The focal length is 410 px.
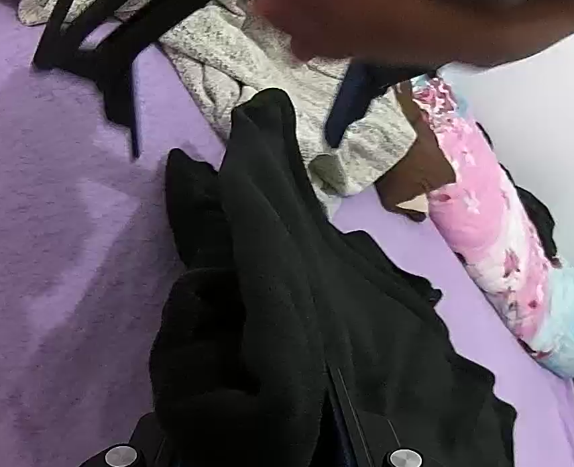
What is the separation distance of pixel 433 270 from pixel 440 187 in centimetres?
16.8

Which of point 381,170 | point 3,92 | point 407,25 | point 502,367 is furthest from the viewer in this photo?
point 502,367

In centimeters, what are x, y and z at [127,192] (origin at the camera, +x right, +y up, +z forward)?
(-11.5, 3.2, 28.6)

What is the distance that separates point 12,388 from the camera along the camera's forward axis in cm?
15.8

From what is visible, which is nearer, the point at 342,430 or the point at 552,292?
the point at 342,430

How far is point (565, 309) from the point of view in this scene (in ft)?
3.340

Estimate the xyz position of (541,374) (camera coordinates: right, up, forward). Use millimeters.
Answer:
(765, -387, 1012)

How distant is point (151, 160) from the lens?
0.325m

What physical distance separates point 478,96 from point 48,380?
124.5 cm

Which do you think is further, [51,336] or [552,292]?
[552,292]

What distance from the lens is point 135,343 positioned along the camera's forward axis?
0.225m

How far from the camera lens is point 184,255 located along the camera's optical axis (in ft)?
0.906

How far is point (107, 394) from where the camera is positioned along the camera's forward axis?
0.638 ft

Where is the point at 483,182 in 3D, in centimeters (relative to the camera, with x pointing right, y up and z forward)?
(45.9, 12.9, 89.1)

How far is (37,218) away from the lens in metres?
0.220

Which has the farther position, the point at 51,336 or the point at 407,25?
the point at 51,336

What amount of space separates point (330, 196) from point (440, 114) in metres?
0.523

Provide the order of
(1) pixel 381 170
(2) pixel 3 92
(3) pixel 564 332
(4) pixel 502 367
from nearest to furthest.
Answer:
(2) pixel 3 92
(1) pixel 381 170
(4) pixel 502 367
(3) pixel 564 332

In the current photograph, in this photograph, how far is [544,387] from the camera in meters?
0.969

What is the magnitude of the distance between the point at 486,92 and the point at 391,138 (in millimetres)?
695

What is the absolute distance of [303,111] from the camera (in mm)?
512

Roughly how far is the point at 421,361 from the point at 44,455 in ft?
1.066

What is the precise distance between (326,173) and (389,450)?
429mm
